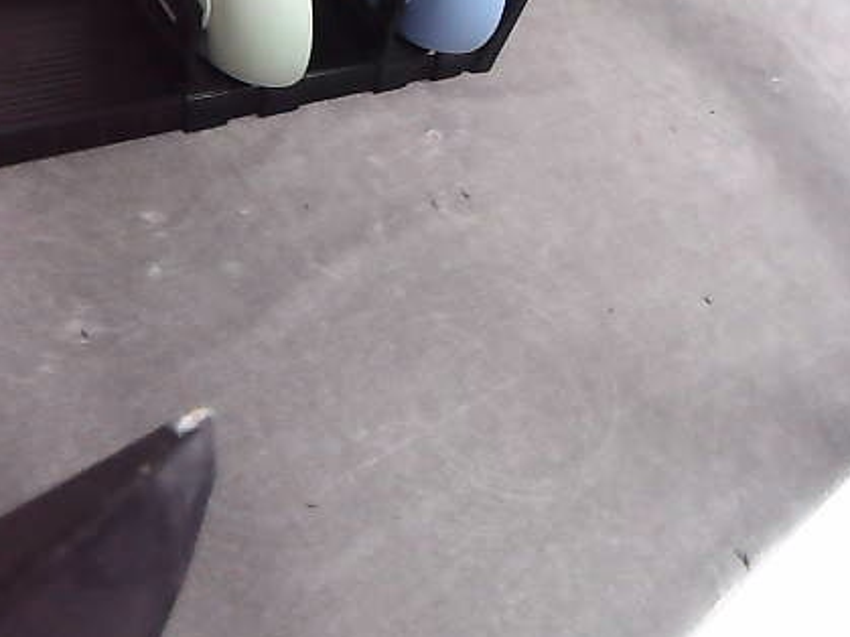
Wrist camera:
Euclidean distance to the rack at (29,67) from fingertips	43.2 cm.
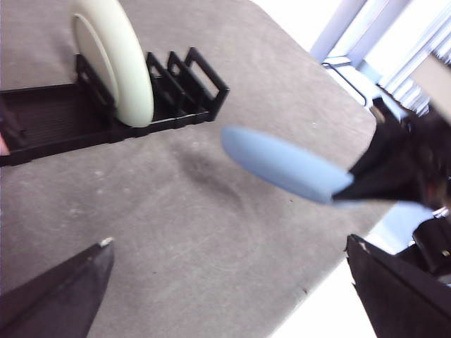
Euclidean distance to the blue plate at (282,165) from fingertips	28.6 cm.
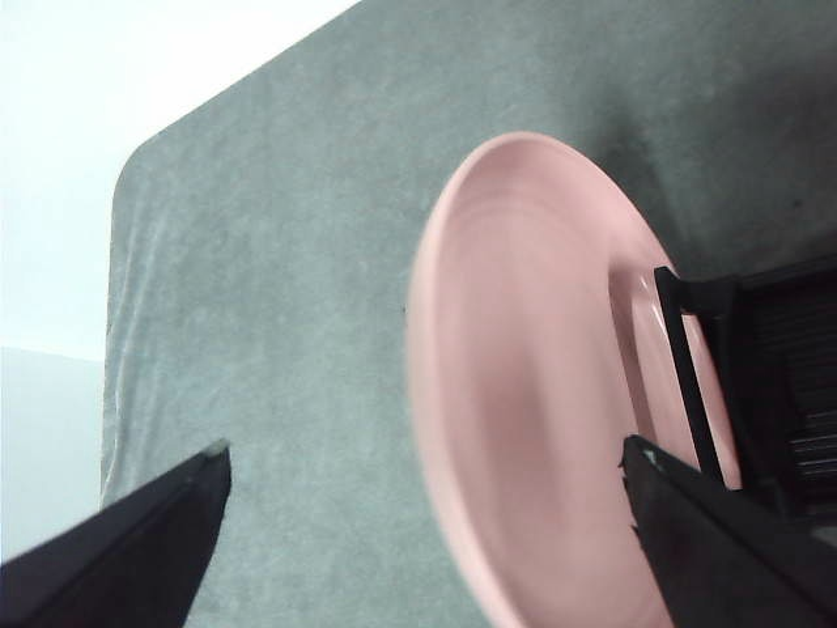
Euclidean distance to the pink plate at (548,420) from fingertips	11.0 cm.
